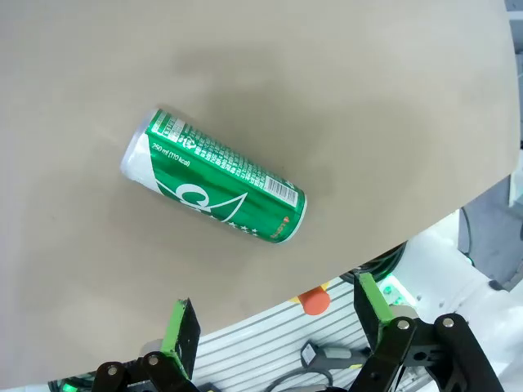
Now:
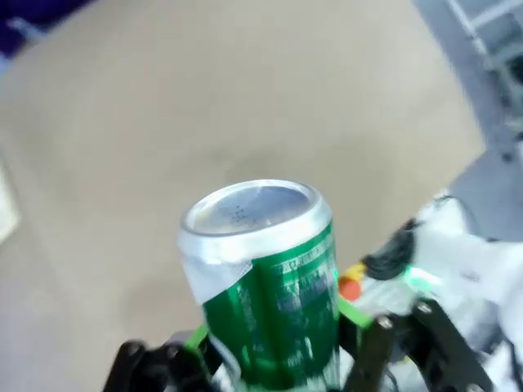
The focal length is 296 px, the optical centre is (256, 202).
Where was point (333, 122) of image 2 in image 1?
[396, 83]
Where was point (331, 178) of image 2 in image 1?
[366, 166]
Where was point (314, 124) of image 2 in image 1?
[369, 76]
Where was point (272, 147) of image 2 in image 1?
[296, 91]
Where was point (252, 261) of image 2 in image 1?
moved
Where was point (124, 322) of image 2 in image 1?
[17, 311]
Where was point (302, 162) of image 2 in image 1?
[335, 130]
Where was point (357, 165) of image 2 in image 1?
[404, 157]
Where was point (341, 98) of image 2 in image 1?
[417, 54]
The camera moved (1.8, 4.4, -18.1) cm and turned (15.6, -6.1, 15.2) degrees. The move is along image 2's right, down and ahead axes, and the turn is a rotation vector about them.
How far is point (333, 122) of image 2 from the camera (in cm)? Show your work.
Match in image 1: (396, 83)
Lens distortion: too large to triangulate
Estimated depth: about 44.9 cm
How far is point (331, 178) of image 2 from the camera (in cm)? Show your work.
Match in image 1: (366, 166)
Lens distortion: too large to triangulate
Estimated depth: about 44.7 cm
